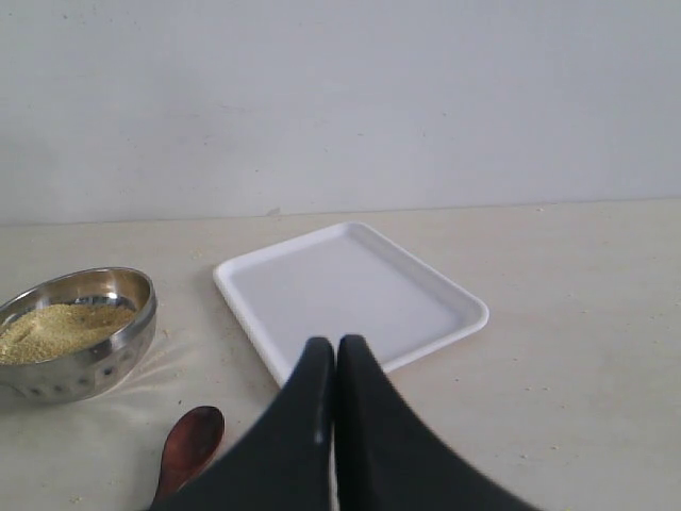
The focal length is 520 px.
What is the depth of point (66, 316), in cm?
46.6
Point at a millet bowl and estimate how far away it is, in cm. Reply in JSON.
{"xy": [79, 375], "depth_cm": 40.0}
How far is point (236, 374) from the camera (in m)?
0.440
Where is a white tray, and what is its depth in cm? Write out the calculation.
Pixel: (336, 281)
Edges: (248, 335), (438, 272)
Apparent span = √((438 − 248)² + (335 − 272)²) = 200 px
Actual span ≈ 19.7 cm
Distance from the camera = focal length × actual span ÷ apparent span = 520 × 19.7 ÷ 200 = 51.2 cm
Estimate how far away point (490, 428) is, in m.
0.362
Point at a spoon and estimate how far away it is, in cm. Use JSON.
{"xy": [193, 442], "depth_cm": 37.4}
